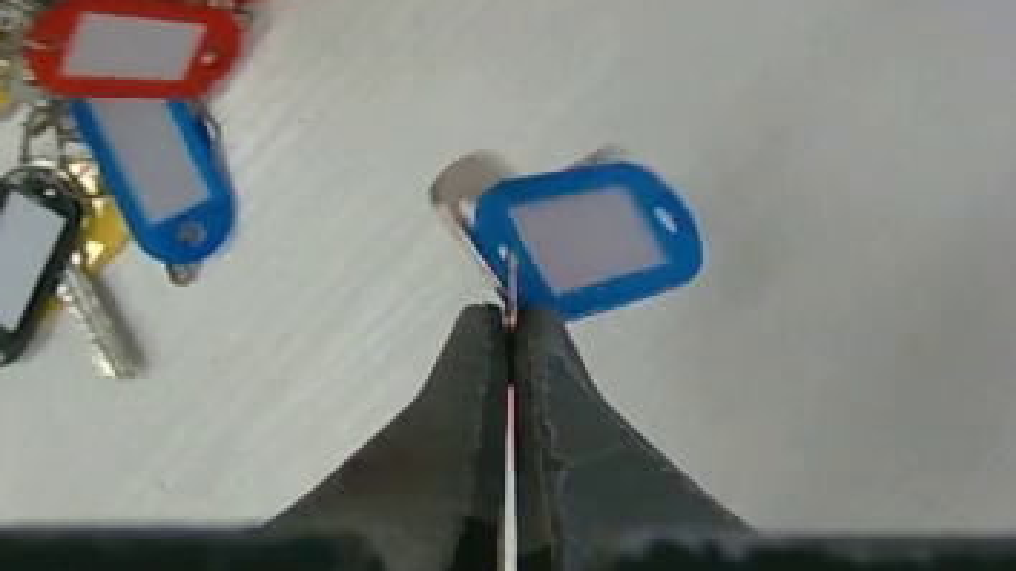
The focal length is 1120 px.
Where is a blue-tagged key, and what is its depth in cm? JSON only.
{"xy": [162, 167], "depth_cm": 23.7}
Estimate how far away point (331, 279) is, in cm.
24.3
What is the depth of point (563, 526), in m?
0.077
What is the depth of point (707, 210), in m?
0.234
